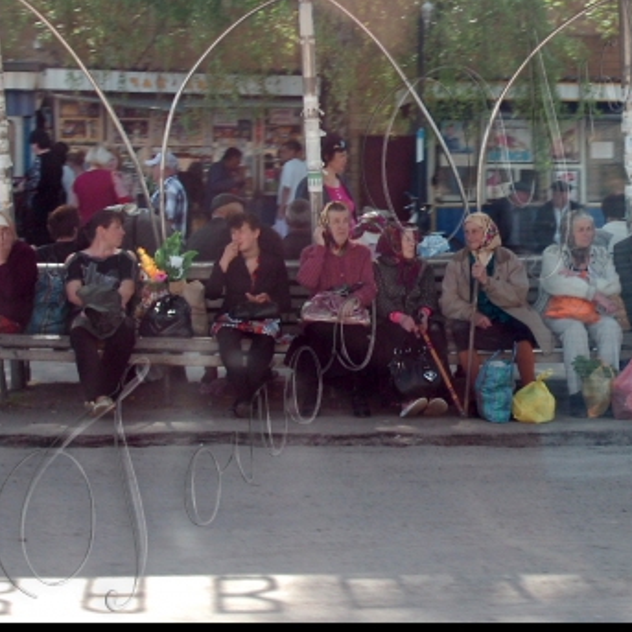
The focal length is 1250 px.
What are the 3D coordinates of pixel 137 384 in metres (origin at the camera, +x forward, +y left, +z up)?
(8.32, 1.15, -0.43)

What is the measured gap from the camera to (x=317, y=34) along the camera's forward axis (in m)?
13.4

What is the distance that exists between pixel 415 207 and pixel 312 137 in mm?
4919

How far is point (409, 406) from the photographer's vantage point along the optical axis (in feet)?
26.6

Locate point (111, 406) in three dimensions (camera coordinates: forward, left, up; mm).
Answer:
(8181, 1289, -564)

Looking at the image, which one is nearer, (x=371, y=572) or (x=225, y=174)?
(x=371, y=572)

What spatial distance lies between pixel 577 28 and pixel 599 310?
696cm

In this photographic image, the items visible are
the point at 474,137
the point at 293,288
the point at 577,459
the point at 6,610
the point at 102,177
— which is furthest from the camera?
the point at 474,137

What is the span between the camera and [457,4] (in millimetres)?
12967

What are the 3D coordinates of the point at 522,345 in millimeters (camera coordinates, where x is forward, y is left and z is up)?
(8103, -1344, -196)

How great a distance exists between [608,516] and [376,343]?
93.0 inches

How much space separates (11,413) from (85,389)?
0.65 meters

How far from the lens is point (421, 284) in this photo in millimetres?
8177

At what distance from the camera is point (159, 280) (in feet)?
27.7

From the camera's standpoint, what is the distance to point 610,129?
17210 millimetres

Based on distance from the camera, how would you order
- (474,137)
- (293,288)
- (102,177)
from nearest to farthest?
(293,288) < (102,177) < (474,137)

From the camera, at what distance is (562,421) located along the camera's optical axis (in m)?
8.09

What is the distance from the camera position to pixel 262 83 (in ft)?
50.6

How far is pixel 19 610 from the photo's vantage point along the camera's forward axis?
16.6 ft

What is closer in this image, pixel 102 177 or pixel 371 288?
pixel 371 288

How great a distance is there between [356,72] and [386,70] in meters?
0.35

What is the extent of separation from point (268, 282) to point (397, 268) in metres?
0.84

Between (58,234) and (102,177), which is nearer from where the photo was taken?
(58,234)
